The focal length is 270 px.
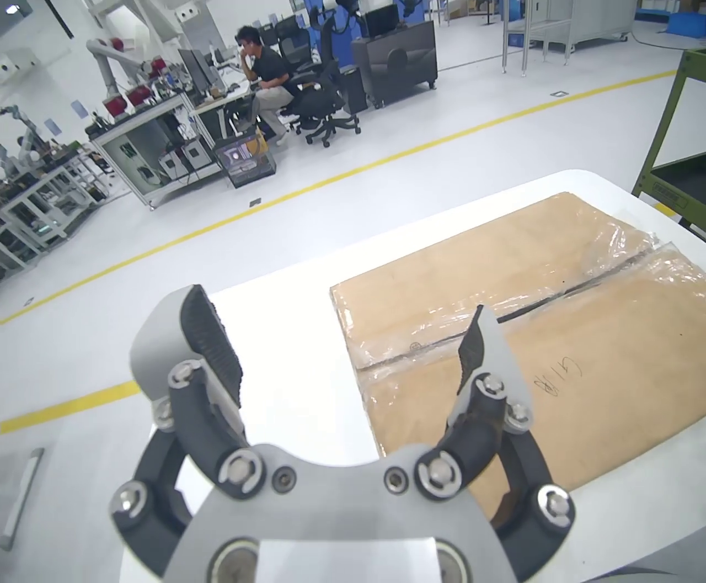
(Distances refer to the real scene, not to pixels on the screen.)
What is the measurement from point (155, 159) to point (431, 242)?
3.44 m

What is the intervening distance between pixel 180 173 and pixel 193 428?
3.50 metres

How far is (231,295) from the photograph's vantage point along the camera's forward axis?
0.63m

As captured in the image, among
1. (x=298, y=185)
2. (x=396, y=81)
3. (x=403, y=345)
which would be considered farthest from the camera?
(x=396, y=81)

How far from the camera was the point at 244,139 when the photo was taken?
95.71 inches

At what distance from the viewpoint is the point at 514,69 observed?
2.86 metres

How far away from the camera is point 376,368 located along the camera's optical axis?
236 mm

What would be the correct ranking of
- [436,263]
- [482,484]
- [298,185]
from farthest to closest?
[298,185], [436,263], [482,484]

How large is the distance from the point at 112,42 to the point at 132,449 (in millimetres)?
3840

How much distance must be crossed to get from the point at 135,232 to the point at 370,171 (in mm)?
2514

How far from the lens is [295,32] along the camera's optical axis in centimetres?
266.7

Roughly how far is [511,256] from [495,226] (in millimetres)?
52

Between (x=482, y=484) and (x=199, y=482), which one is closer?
(x=482, y=484)

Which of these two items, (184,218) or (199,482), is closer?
(199,482)

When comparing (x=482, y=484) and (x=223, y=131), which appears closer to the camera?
(x=482, y=484)

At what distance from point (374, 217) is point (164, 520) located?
176.7 centimetres

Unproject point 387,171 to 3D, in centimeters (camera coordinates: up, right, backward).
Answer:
(96.4, 35.1, -206.7)

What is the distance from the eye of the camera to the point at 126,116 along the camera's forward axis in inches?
95.63

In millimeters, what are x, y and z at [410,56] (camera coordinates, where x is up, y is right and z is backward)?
(2631, 743, -2784)

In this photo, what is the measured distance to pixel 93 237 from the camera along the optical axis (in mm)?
3039

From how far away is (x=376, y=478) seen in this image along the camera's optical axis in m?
0.06

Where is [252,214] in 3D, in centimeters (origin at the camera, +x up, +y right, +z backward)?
(66.3, -76.3, -219.8)

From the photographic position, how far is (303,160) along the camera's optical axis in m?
2.64
